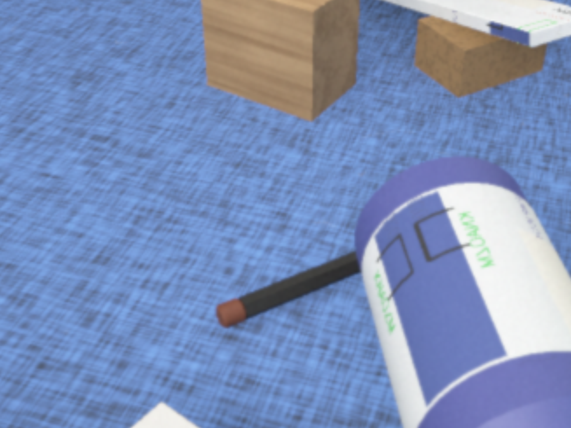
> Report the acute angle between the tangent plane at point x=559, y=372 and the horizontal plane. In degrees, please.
4 deg
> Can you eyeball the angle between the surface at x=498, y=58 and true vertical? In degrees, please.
0 deg
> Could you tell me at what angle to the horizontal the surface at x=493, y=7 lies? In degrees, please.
12 deg
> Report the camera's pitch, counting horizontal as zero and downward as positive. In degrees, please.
39 deg
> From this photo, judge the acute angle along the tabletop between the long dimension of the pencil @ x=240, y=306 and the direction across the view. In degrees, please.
29 deg
